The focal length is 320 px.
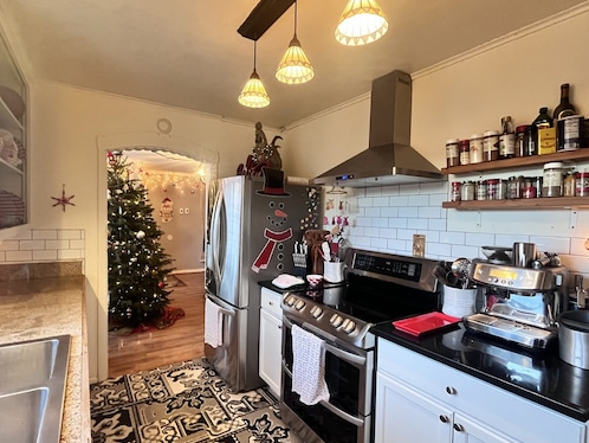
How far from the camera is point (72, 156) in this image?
8.00ft

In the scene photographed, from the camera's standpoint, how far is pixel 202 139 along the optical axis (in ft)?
9.92

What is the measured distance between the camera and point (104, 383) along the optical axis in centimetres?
255

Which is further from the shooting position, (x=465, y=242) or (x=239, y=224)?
(x=239, y=224)

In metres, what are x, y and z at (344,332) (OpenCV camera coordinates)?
(0.25, 0.56, 1.62)

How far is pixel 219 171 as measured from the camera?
10.2ft

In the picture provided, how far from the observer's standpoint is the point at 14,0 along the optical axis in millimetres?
1443

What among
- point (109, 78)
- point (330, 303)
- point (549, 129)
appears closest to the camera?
point (549, 129)

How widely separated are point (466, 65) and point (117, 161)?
12.8 feet

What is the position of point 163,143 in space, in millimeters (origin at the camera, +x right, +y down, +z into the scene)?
(-1185, -695, 2812)

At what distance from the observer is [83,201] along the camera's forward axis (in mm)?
2481

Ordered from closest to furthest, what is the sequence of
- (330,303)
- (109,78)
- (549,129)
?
(549,129) → (330,303) → (109,78)

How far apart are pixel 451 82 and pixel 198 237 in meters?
6.44

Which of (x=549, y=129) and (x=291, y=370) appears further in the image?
(x=291, y=370)

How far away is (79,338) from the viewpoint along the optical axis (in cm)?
134

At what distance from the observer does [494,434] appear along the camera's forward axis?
115cm

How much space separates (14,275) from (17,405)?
6.08ft

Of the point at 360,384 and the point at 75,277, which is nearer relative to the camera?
the point at 360,384

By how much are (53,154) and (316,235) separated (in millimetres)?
2172

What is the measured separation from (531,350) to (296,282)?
141 cm

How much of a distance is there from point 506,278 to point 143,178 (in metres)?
6.61

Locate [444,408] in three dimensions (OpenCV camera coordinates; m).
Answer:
(0.59, 0.75, 1.29)

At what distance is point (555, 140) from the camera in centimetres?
150
